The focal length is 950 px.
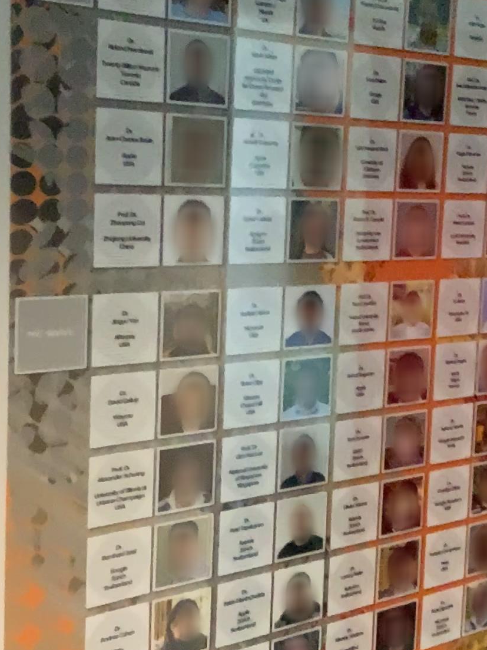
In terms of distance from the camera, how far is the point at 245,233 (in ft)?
3.22

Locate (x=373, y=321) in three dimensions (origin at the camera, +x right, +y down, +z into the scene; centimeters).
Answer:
(15, 0, 110)

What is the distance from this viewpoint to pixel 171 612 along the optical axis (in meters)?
1.00

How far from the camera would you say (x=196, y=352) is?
97cm

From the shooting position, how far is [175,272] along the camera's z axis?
94cm

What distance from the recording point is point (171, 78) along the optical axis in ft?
2.98

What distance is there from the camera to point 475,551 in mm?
1255

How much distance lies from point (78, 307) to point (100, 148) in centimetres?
15

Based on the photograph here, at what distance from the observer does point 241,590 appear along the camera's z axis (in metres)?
1.05

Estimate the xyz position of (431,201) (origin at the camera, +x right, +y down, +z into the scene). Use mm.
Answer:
(223, -146, 1118)

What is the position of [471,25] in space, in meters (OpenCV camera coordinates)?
(0.27, -0.36, 1.11)

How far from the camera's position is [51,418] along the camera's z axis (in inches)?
35.2

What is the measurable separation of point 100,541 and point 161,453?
104 mm

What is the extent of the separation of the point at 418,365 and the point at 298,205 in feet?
0.88

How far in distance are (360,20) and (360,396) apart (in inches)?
16.7

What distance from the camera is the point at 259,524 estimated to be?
1.05 meters
